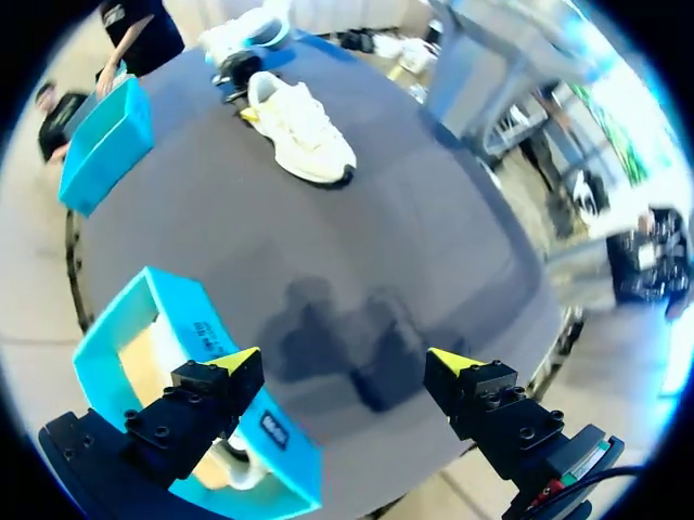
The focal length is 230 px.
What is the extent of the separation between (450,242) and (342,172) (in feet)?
0.774

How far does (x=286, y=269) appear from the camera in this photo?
0.357 metres

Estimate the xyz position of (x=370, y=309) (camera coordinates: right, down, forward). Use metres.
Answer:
(0.040, 0.071, 0.360)

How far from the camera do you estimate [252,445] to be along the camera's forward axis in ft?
0.575

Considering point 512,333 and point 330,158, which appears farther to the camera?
point 512,333

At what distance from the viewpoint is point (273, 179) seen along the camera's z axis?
38.4 centimetres

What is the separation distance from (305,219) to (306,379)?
10.34 inches

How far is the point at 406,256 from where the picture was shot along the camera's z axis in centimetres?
38.5

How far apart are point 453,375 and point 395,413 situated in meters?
0.333

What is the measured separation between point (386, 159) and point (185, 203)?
16.02 inches

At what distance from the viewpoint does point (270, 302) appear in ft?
1.128

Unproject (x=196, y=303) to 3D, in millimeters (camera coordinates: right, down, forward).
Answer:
(-216, 57, 280)

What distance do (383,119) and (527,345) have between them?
24.44 inches

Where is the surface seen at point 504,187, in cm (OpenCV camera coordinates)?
(125.5, -60.7, 141.3)

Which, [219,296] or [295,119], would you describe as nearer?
[295,119]

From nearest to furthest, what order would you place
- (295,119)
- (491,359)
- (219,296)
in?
(295,119) < (219,296) < (491,359)

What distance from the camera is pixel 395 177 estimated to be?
41.3 cm

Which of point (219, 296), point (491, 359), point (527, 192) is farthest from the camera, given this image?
point (527, 192)

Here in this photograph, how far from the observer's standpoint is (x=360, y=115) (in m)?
0.437

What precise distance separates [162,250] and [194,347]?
0.244 metres

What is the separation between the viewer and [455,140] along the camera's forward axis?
0.458m

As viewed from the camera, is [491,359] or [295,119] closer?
[295,119]

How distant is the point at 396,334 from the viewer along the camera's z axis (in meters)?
0.358
